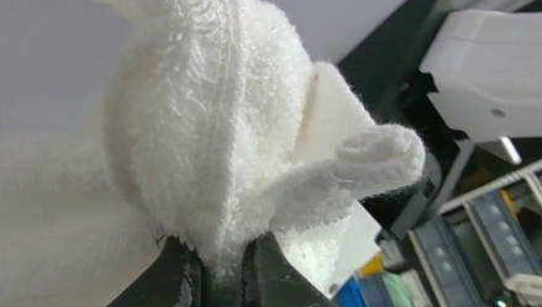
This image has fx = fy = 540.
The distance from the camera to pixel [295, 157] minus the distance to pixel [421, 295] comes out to -3.593m.
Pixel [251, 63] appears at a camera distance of 0.118m.
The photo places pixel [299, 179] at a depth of 0.120m.
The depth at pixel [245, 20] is 0.115m.
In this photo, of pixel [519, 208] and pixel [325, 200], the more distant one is pixel [519, 208].
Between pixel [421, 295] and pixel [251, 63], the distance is 3.876m.
